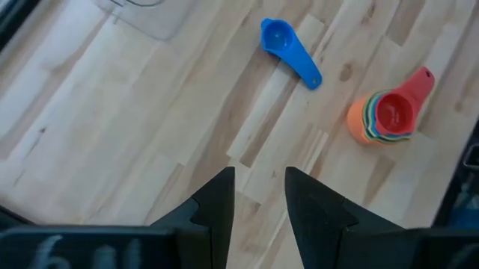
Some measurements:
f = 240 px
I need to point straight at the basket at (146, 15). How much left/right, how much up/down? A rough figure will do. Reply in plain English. For a straight-on approach to the basket, shift the end effector 6 inches left and 4 inches up.
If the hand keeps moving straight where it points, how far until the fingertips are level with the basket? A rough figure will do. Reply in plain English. In the gripper's forward direction, the gap from the tips to the basket measures 13 inches.
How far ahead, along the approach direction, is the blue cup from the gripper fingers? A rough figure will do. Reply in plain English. The fingertips would draw level with the blue cup after a forward move of 12 inches.
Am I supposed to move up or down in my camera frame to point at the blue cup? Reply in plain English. For the jaws to point directly at the blue cup, the camera frame direction is up.
